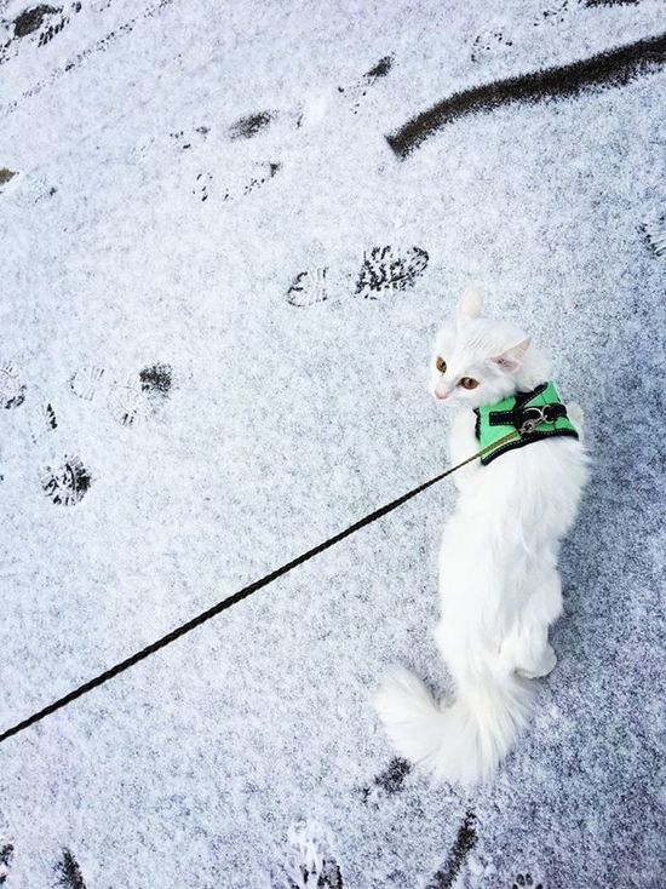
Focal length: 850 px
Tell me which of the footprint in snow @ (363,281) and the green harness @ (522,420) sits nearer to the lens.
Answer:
The green harness is closest.
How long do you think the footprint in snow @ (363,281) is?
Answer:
Around 0.26 meters long.
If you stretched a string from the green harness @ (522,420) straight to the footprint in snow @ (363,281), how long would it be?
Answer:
Looks like 0.49 meters.
